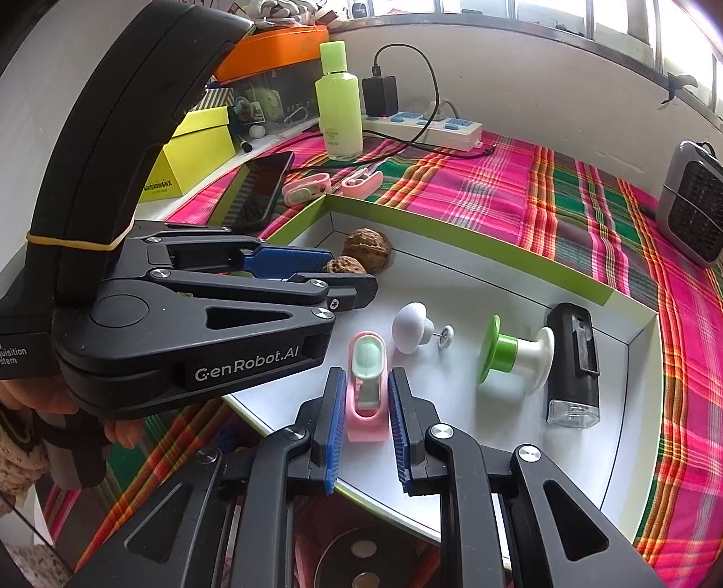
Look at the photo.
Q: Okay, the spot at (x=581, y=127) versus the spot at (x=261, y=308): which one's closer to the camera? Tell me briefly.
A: The spot at (x=261, y=308) is nearer.
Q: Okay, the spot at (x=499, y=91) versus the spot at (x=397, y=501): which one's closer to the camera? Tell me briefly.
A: The spot at (x=397, y=501) is nearer.
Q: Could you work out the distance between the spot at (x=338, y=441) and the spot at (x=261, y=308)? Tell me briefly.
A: Roughly 47 mm in a straight line.
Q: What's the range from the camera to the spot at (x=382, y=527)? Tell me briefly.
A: 82 mm.
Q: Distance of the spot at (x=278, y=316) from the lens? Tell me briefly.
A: Looks like 85 mm.
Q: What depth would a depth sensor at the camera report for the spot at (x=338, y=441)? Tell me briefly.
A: Roughly 80 mm.
